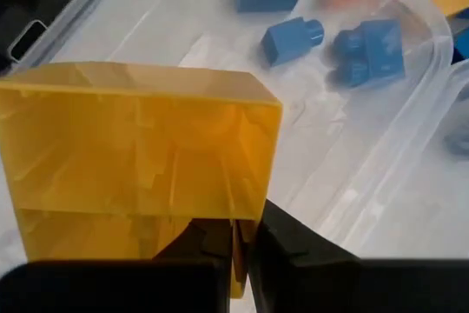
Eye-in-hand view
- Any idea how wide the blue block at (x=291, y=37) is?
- 3.7 cm
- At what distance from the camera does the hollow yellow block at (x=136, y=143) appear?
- 7.2 cm
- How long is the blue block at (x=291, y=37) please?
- 6.4 cm
